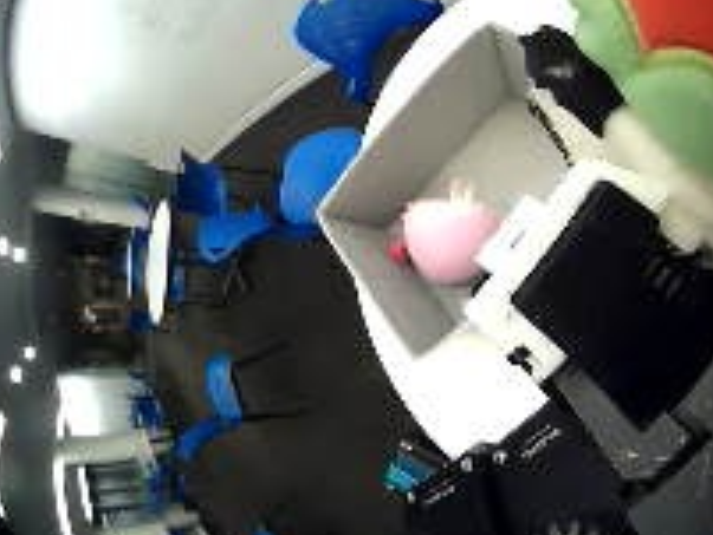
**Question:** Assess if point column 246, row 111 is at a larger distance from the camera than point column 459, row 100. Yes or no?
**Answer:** Yes

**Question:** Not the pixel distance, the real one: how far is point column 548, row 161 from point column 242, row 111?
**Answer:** 2.89 meters

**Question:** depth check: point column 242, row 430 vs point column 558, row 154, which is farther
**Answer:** Point column 242, row 430

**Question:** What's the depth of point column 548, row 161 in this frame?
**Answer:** 0.28 meters

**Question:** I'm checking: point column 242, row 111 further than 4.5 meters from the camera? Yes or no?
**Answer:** No

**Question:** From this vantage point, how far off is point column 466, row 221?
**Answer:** 0.29 meters

